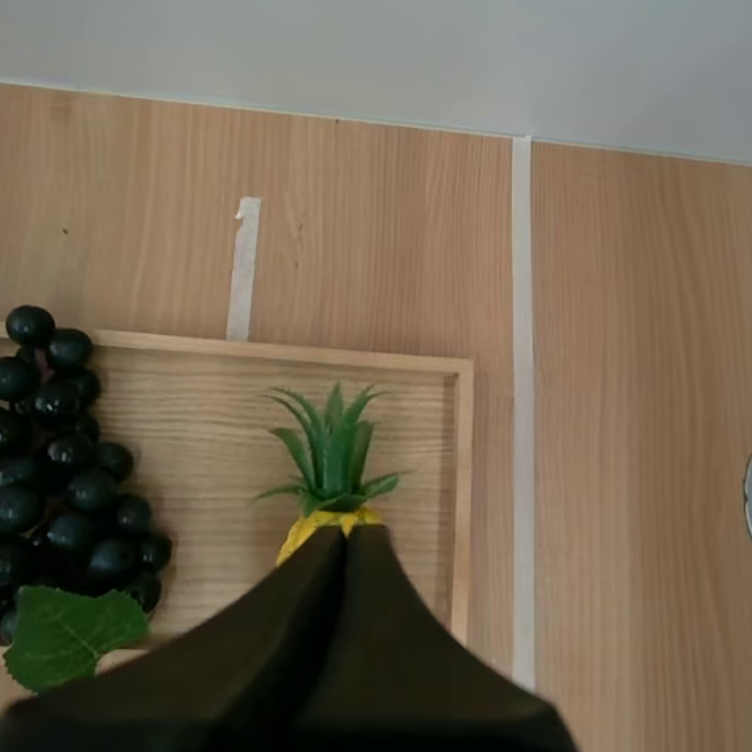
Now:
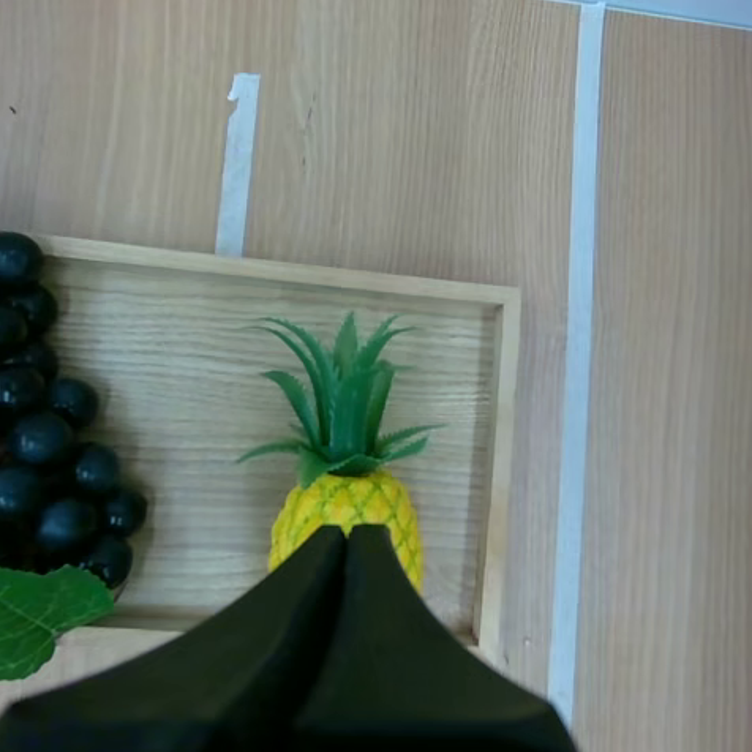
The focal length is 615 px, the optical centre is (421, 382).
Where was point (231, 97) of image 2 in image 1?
[238, 216]
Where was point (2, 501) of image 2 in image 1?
[63, 539]
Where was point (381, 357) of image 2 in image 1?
[362, 417]
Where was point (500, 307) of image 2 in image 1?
[457, 375]
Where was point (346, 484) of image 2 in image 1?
[337, 517]
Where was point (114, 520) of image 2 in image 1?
[146, 557]
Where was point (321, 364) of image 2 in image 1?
[315, 422]
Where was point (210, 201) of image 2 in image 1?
[222, 298]
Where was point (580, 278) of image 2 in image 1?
[522, 350]
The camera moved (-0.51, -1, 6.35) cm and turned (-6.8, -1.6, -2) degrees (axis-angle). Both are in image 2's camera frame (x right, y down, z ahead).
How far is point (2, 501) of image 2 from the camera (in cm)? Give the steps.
Same point in image 1: (63, 539)
Lens distortion: small
With the camera's turn undone = (63, 539) rotated by (6.8, 1.6, 2) degrees = (89, 450)
Disparity in x = 89 - 2 = 87 px
Pixels from centre = 89 - 421 = -332 px
Depth = (focal length * move right - pixels from centre * move ahead) / disparity = (615 * (-0.51) - (-332) * 6.35) / 87 = (-313.65 - (-2108.2)) / 87 = 1794.55 / 87 = 20.6 cm
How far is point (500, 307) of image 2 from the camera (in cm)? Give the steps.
Same point in image 1: (457, 375)
Lens distortion: small
With the camera's turn undone = (457, 375) rotated by (6.8, 1.6, 2) degrees = (476, 303)
Disparity in x = 476 - 500 = -24 px
Pixels from centre = 476 - 421 = 55 px
Depth = (focal length * move right - pixels from centre * move ahead) / disparity = (615 * (-0.51) - 55 * 6.35) / (-24) = (-313.65 - 349.25) / (-24) = -662.9 / (-24) = 27.6 cm
